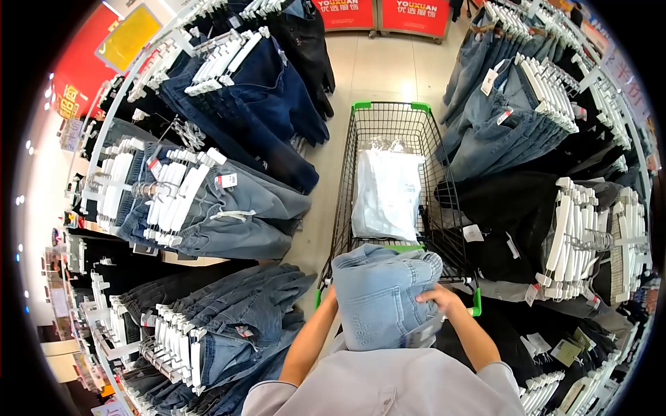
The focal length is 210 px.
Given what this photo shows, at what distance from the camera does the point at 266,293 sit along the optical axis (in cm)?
81.9

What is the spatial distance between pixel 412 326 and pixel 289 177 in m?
1.23

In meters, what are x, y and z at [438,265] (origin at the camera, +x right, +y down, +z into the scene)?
(0.207, 0.094, 0.421)

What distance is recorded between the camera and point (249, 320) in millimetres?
649

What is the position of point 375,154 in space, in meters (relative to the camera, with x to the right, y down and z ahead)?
(0.144, -0.304, 0.920)

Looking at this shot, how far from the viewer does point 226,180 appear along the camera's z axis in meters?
0.65

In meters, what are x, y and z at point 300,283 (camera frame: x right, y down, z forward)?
(-0.256, 0.367, 1.207)

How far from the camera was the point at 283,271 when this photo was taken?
4.095ft

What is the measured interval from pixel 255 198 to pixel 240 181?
15.5 cm

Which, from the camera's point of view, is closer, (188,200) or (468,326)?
(468,326)

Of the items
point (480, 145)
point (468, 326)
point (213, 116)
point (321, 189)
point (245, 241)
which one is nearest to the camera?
point (468, 326)

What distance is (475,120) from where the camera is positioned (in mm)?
743

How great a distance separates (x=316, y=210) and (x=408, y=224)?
817 mm

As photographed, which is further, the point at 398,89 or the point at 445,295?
the point at 398,89

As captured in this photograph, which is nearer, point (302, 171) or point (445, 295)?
point (445, 295)

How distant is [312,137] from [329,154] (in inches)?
8.36

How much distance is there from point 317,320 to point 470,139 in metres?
1.02

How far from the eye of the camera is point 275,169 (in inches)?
52.93

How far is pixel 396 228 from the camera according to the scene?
3.111 ft

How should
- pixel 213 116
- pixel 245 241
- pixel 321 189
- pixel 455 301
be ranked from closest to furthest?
pixel 455 301 < pixel 213 116 < pixel 245 241 < pixel 321 189

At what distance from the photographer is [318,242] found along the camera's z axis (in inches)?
62.20

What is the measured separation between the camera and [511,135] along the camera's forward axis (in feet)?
1.78

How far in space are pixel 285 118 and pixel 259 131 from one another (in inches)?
5.41
